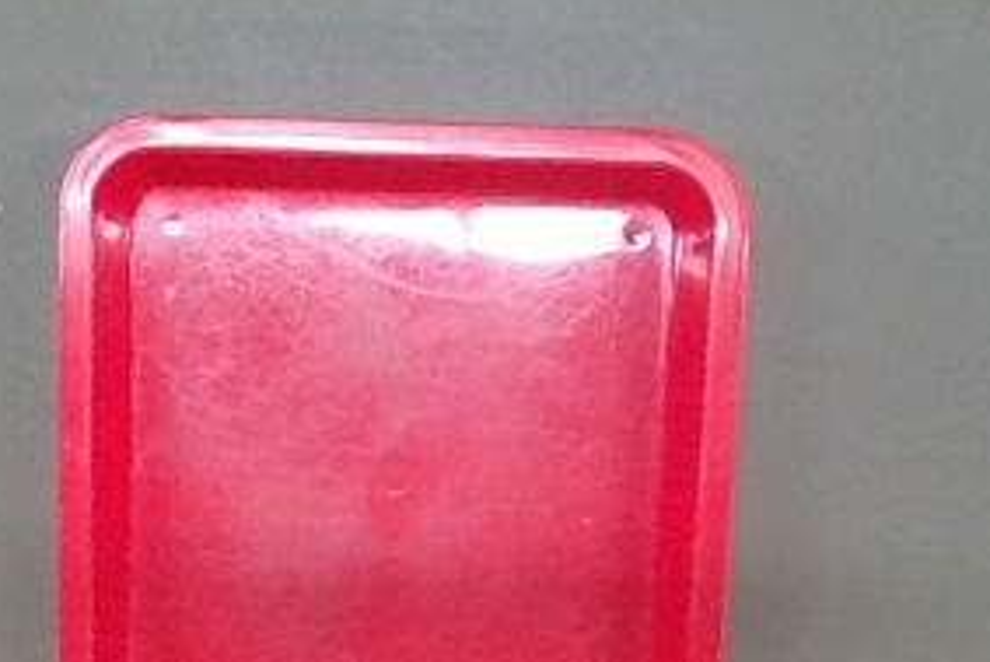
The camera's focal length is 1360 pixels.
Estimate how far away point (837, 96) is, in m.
0.536
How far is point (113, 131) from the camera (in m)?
0.516
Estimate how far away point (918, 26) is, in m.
0.531
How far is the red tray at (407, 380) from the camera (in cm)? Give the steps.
Physical span: about 26.2 cm
Edges: (60, 525), (724, 549)
Span in the image = sqrt((724 - 60)^2 + (549 - 525)^2) = 664 px
Distance = focal length * physical span / span in the image = 1360 * 26.2 / 664 = 53.7 cm
